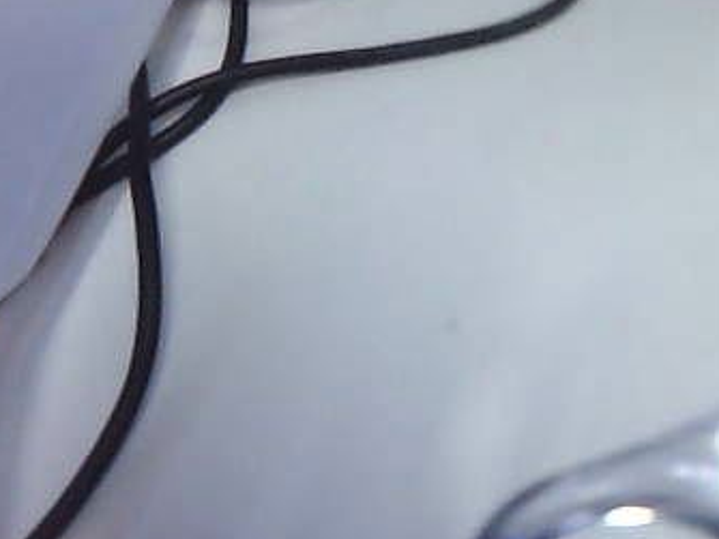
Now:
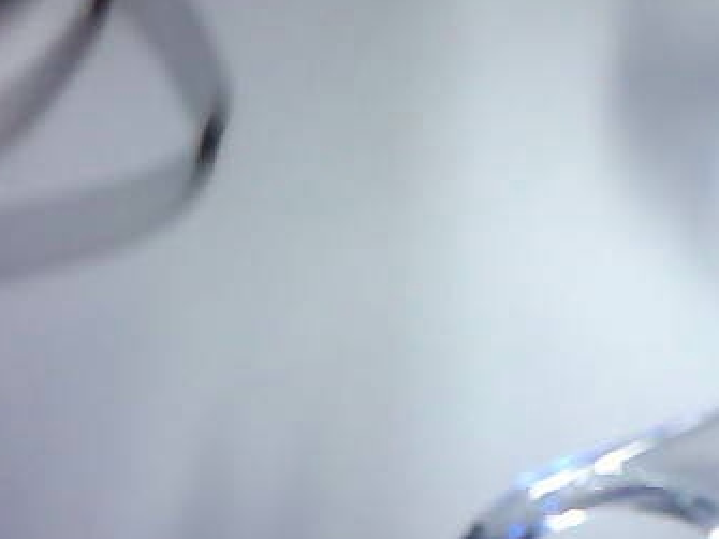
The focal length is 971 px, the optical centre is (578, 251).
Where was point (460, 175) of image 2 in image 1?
out of view
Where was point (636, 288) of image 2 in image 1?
out of view
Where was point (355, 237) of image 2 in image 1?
out of view
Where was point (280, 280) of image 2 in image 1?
[648, 97]
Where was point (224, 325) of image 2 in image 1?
[594, 134]
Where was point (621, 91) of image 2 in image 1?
out of view
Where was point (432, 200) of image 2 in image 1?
out of view
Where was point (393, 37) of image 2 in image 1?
out of view
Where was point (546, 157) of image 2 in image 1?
out of view
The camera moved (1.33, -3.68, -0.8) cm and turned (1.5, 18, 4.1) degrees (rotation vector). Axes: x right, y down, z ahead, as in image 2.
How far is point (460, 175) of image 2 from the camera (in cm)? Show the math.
Match in image 1: out of view, so can't triangulate
Depth ≈ 26.4 cm
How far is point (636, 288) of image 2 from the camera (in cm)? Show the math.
Match in image 1: out of view, so can't triangulate
Depth ≈ 25.0 cm
